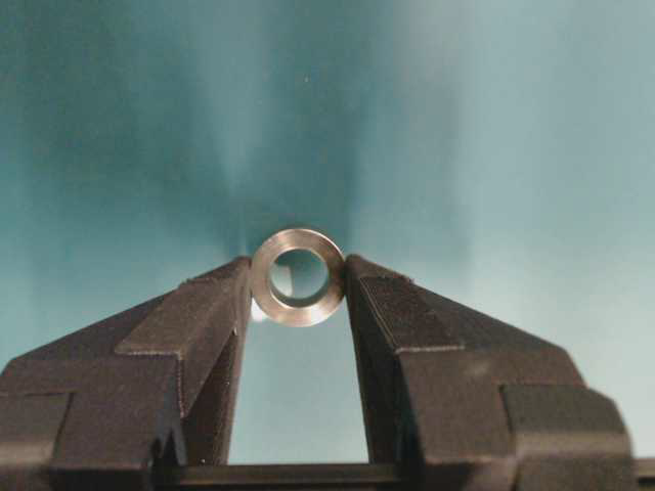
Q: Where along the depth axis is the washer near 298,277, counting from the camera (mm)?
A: Roughly 173 mm.
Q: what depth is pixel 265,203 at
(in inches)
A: It's about 6.6 in away.
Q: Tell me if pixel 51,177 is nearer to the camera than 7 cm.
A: No
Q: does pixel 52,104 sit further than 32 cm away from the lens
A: No
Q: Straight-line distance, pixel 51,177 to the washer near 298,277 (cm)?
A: Around 6.8 cm, point to point.
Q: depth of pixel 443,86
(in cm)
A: 16.5 cm, roughly.
